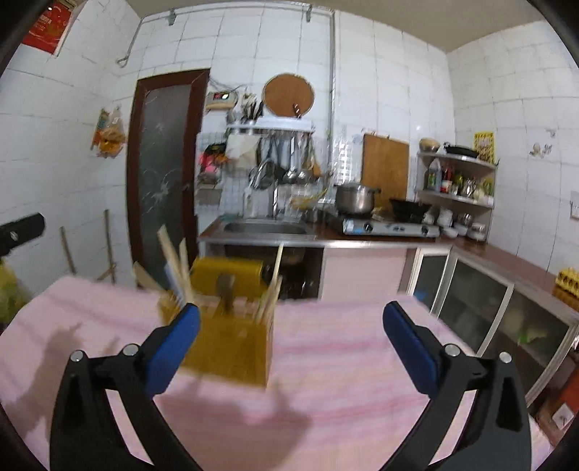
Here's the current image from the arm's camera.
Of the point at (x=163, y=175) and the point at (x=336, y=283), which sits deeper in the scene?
point at (x=163, y=175)
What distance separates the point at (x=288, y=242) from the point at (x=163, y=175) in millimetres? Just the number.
1141
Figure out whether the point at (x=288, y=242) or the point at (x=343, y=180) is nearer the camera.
point at (x=288, y=242)
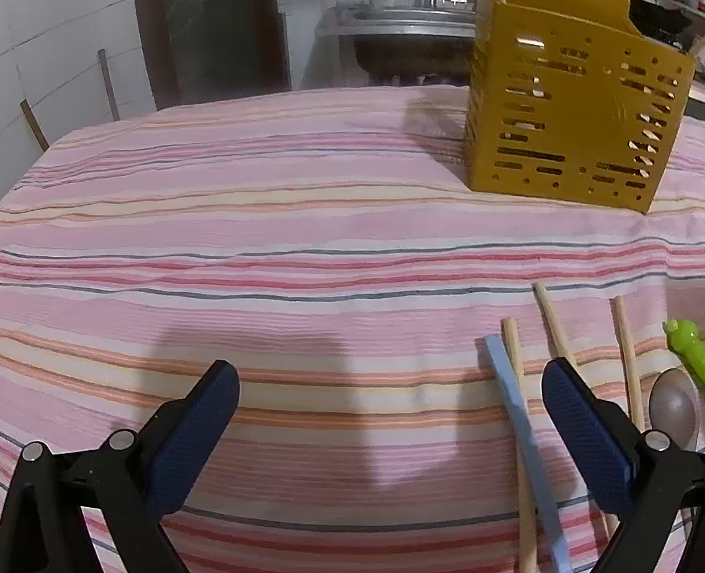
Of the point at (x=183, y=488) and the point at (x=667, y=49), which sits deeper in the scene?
point at (x=667, y=49)
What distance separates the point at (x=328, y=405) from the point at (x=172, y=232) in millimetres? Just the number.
156
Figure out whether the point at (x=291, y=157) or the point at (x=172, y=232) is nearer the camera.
point at (x=172, y=232)
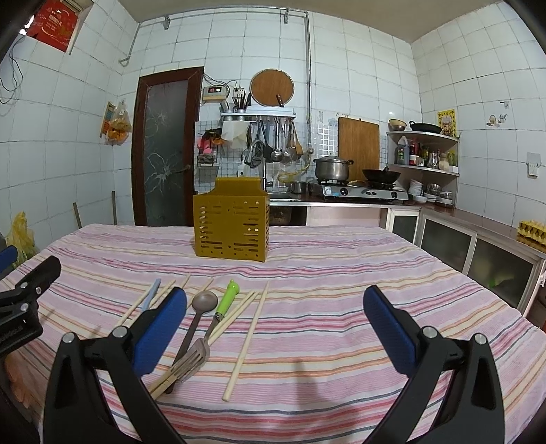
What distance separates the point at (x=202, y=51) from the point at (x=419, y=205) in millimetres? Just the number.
2296
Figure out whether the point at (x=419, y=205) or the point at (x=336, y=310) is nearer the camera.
point at (x=336, y=310)
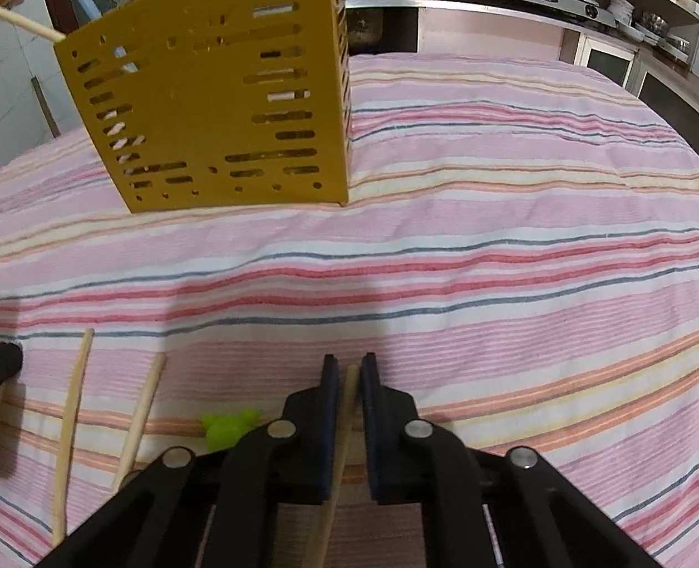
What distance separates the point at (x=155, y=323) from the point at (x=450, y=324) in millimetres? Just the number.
133
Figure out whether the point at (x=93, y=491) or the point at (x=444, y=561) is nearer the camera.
point at (x=444, y=561)
